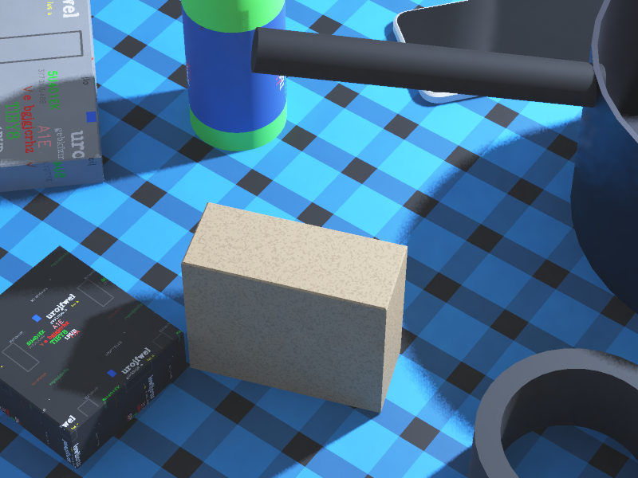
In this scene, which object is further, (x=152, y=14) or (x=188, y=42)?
(x=152, y=14)

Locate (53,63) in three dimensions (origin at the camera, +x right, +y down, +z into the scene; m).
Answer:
(-0.150, -0.099, 0.979)

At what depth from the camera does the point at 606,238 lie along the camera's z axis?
884 millimetres

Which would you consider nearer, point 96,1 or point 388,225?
point 388,225

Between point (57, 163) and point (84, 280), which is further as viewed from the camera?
point (57, 163)

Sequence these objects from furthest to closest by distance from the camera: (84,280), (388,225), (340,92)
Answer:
(340,92) → (388,225) → (84,280)

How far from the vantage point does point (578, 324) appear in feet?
2.921

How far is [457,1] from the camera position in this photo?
1045mm

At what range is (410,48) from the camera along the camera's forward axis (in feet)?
2.725

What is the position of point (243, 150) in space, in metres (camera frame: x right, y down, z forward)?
(-0.042, -0.049, 0.966)

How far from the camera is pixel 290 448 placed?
2.760 feet

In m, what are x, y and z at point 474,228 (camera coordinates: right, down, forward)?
(0.084, -0.006, 0.931)

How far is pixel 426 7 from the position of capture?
103.0 cm

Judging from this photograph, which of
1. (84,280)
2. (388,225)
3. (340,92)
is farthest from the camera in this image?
(340,92)

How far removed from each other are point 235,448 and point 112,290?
101 mm

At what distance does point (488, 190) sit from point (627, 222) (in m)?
0.111

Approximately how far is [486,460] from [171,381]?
17.3 cm

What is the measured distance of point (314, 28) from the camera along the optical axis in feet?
3.377

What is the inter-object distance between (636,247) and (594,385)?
0.081 metres

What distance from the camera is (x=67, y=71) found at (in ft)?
3.199

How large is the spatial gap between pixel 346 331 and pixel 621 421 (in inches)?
5.56

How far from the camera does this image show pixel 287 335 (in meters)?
0.826

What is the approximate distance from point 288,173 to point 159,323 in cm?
14.5
